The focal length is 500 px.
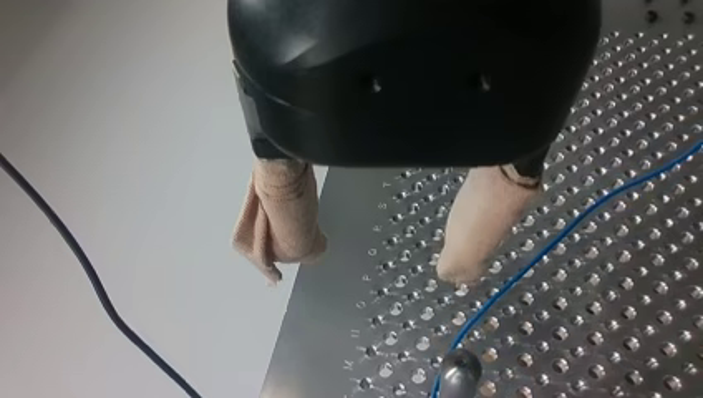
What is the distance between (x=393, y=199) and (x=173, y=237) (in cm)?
17.0

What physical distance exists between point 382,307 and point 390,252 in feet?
0.14

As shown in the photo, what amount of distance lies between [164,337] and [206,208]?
106 mm

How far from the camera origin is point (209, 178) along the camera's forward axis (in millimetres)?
414

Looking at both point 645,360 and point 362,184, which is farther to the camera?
point 362,184

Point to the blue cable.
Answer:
(564, 232)

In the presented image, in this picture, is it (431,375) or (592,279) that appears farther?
(592,279)

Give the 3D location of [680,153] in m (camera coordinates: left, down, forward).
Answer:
(-0.239, -0.045, 0.373)

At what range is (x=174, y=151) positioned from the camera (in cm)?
43.5

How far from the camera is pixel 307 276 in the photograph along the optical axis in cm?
34.8

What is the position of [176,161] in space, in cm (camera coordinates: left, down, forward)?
(15.3, -4.5, 42.8)

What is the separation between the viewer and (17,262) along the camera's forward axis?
1.287 feet

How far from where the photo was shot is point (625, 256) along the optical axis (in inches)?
13.17

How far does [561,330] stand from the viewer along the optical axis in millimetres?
308

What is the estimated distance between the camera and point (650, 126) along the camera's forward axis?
0.39 m

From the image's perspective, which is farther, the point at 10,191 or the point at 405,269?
the point at 10,191

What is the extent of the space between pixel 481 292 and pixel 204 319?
0.19m

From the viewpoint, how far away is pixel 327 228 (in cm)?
36.9
